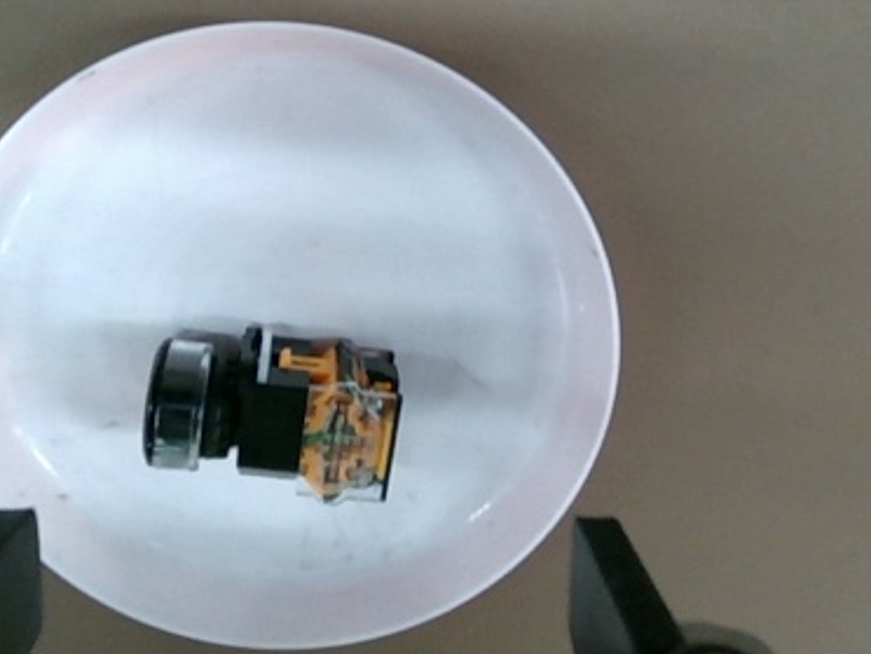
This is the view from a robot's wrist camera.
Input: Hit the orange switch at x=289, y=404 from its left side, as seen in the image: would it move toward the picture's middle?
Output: yes
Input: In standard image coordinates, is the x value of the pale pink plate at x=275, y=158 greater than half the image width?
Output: no
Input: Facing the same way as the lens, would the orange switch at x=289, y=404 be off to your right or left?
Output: left
